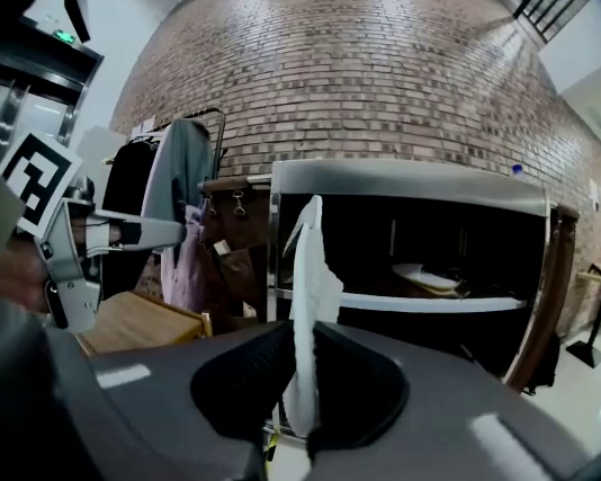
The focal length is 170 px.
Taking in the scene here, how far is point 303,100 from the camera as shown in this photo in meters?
0.791

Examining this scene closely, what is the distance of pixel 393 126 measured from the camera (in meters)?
0.709

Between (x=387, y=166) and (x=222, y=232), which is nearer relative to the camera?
(x=387, y=166)

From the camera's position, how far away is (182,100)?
973mm

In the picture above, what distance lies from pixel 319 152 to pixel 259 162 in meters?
0.329

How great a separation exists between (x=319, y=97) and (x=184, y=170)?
79.8 cm

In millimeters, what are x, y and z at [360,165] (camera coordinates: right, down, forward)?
(124, -155, 319)

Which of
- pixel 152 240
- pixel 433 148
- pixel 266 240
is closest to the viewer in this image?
pixel 152 240

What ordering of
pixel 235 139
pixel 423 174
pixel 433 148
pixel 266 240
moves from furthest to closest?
pixel 235 139 > pixel 433 148 > pixel 266 240 > pixel 423 174

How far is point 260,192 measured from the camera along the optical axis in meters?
0.425

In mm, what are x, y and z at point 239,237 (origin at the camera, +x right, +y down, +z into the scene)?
(-167, -9, 450)

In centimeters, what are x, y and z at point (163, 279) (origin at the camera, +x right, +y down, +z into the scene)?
(-62.1, 18.3, 65.0)

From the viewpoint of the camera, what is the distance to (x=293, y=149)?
2.708 ft

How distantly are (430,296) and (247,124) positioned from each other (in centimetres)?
117.0

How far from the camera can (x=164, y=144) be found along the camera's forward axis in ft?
1.568

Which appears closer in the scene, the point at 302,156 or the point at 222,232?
the point at 222,232

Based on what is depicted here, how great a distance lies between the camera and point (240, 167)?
2.939 feet

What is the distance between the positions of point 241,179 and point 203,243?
222 millimetres

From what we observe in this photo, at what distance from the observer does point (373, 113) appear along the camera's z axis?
2.373ft

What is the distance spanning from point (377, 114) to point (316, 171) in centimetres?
73.9

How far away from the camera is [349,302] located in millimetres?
373

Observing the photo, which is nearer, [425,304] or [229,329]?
[425,304]

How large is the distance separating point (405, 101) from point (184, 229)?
1.149 m
